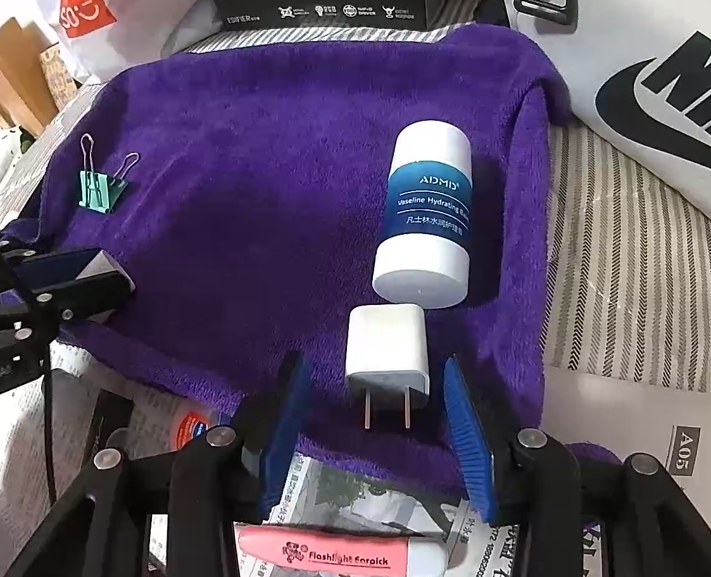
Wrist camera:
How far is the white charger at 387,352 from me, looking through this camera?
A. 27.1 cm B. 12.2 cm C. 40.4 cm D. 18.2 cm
B. 12.2 cm
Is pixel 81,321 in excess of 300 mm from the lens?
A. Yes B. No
B. No
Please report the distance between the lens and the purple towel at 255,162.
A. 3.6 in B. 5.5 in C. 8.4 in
C. 8.4 in
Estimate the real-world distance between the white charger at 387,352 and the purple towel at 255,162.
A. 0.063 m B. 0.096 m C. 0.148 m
C. 0.148 m
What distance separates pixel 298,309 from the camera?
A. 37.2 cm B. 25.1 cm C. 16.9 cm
C. 16.9 cm
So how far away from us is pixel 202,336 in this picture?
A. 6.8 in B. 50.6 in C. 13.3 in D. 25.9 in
A. 6.8 in
